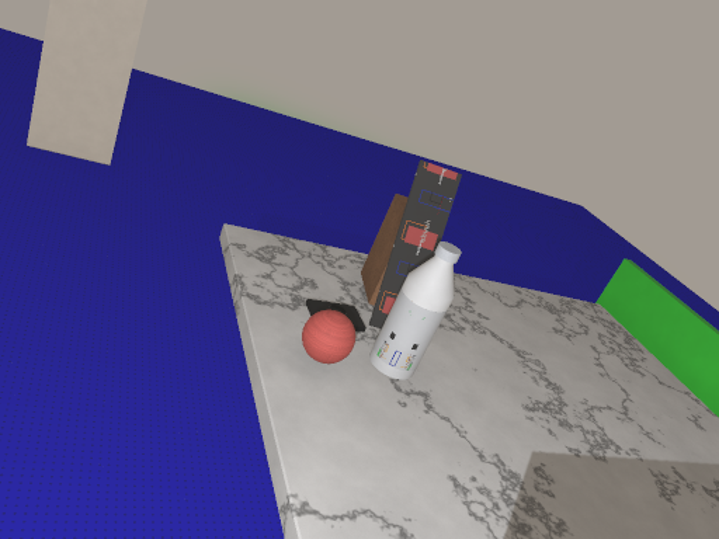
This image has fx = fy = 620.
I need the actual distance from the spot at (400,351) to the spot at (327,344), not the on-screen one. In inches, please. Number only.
4.2
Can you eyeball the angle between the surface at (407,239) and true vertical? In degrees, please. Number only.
22
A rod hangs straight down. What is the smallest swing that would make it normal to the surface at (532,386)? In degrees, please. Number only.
0
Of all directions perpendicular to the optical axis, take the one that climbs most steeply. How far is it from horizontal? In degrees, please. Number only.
66
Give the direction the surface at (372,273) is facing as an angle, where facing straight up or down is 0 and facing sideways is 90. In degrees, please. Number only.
90
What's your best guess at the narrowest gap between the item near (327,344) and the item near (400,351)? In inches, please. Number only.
1.7
